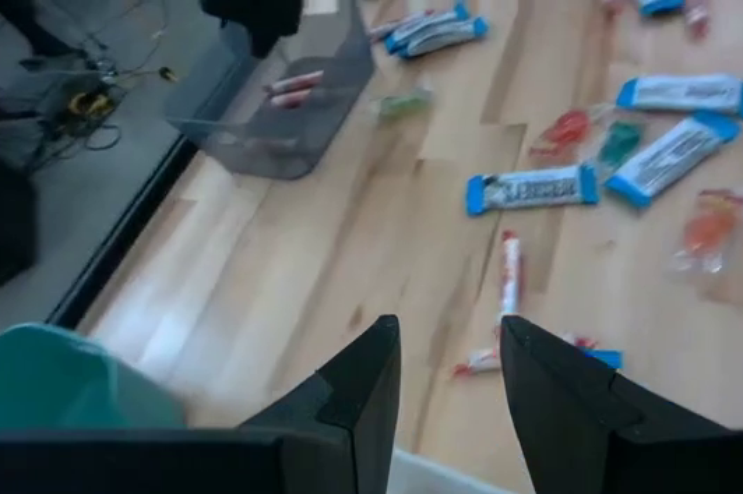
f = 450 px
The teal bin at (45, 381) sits 38 centimeters from the gripper's fingertips.
